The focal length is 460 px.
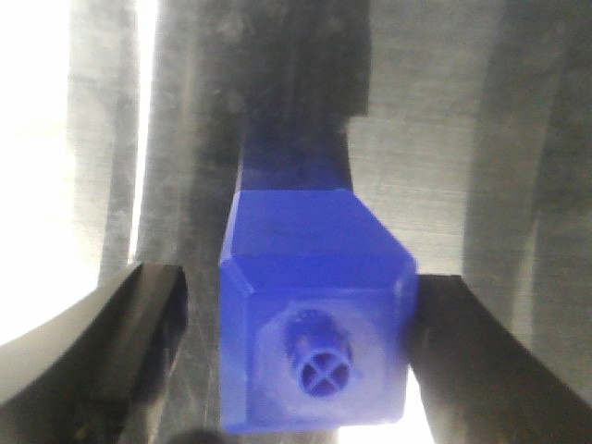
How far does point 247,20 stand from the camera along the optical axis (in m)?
0.150

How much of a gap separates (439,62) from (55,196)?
0.142m

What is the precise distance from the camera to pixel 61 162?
158mm

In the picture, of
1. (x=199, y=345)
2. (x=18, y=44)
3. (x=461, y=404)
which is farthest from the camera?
(x=199, y=345)

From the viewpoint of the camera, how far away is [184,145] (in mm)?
161

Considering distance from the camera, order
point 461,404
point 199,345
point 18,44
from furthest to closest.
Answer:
1. point 199,345
2. point 18,44
3. point 461,404

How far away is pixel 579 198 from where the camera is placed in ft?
0.584

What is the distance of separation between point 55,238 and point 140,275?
3.07 inches

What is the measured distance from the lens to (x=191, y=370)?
19.2 cm

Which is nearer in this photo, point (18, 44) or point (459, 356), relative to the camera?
point (459, 356)

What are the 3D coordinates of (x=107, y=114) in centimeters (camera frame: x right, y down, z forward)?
(-6.1, -2.9, 15.6)

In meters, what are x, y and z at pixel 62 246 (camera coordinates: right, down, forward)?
(-0.081, 0.017, 0.167)

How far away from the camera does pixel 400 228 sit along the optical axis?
176 millimetres

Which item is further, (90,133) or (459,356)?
(90,133)

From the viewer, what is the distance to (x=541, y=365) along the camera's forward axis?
0.080m

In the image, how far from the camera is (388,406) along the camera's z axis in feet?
0.338

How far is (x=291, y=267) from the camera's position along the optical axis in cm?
9.7

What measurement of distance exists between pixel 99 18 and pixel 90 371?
11.5 cm

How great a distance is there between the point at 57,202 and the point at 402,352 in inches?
4.97

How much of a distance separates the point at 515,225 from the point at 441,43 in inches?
2.99

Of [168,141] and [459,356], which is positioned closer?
[459,356]

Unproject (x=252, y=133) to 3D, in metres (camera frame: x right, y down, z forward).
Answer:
(-0.012, -0.024, 0.162)

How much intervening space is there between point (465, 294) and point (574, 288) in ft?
0.394
